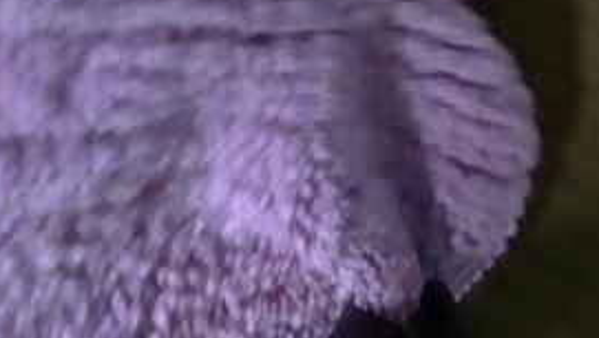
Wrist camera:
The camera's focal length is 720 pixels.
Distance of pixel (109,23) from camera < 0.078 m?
no

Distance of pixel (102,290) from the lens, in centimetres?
Approximately 11.3 cm.

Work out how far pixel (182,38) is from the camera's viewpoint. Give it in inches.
About 4.0 in.

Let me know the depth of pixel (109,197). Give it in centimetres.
Maybe 11.1 cm.

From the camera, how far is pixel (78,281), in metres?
0.114 m or so.

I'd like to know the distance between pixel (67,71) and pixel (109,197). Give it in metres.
0.020 m or so.

